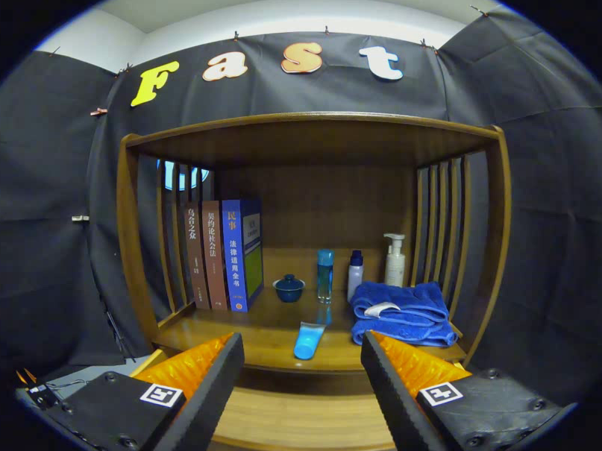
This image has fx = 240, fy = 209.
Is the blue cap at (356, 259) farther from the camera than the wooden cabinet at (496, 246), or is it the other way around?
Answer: Of the blue cap at (356, 259) and the wooden cabinet at (496, 246), the camera is farther from the blue cap.
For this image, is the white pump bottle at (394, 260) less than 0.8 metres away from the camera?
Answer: yes
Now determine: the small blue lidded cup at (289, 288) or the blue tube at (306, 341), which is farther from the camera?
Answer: Between the small blue lidded cup at (289, 288) and the blue tube at (306, 341), the greater distance from the camera belongs to the small blue lidded cup.
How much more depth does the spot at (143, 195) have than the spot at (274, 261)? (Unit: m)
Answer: The spot at (143, 195) is more remote from the camera than the spot at (274, 261) by 0.354 metres.
